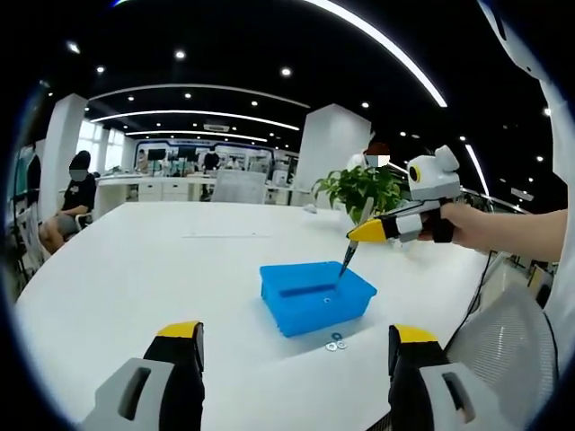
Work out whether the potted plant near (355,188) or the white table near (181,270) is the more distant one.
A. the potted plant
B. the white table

A.

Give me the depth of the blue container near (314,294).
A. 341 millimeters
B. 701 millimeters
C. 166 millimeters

A.

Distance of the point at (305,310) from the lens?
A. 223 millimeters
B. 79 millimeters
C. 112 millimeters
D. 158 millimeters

A.

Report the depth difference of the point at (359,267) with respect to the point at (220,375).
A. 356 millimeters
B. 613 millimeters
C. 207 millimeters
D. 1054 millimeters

A.

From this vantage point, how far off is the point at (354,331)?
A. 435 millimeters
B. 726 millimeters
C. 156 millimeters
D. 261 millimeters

D.

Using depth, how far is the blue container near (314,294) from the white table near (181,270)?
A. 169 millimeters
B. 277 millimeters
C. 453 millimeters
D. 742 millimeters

B.

